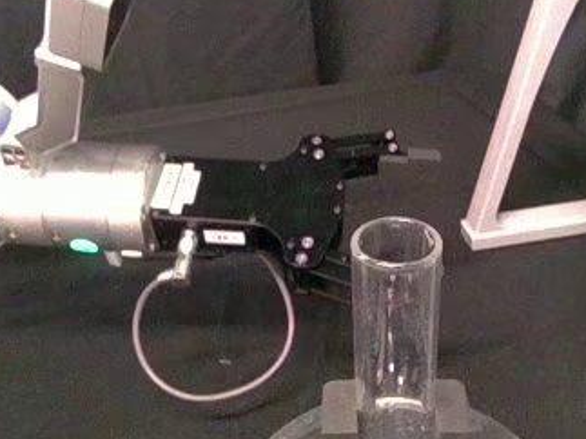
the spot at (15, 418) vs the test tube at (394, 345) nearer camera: test tube at (394, 345)
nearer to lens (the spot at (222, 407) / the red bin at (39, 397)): Not visible
